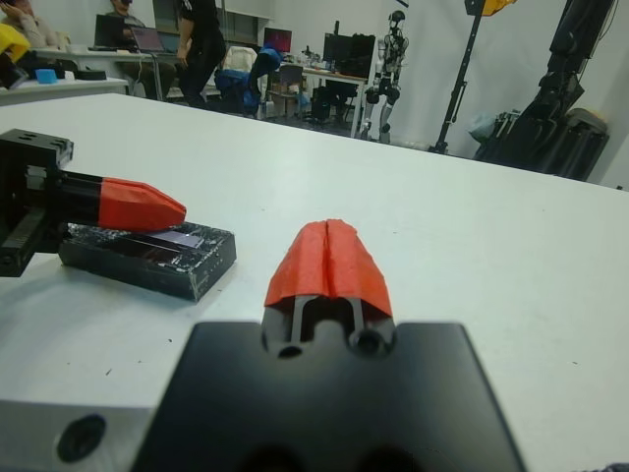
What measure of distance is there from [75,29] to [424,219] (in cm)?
360.1

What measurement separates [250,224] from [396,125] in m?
3.24

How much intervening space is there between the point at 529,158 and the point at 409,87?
193.1cm

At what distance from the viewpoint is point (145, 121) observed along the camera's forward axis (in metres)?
0.57

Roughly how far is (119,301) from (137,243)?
41mm

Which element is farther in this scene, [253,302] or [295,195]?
[295,195]

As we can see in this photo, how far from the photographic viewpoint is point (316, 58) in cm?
332.2

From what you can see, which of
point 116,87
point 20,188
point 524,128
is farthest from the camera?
point 524,128

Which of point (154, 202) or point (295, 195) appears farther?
point (295, 195)

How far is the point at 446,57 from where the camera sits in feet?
8.80

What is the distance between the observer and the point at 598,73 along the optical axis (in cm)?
209.1

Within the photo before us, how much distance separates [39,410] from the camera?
13.0 centimetres

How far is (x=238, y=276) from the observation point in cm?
22.4

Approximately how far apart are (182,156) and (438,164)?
442 mm

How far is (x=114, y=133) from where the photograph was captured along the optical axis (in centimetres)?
48.9

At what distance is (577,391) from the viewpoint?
173 mm

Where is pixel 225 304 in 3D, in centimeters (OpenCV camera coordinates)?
(-6.7, 3.4, 19.9)

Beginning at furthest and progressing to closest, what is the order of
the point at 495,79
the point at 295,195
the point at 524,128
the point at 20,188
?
the point at 495,79, the point at 524,128, the point at 295,195, the point at 20,188

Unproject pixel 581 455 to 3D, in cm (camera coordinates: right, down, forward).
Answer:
(12.9, 10.1, 14.2)

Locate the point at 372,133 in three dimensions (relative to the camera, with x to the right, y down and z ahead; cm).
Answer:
(50.2, -124.7, 301.2)

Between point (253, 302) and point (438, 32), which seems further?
point (438, 32)

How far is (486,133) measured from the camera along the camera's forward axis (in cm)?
224.3

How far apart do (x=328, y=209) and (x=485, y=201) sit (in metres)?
0.24
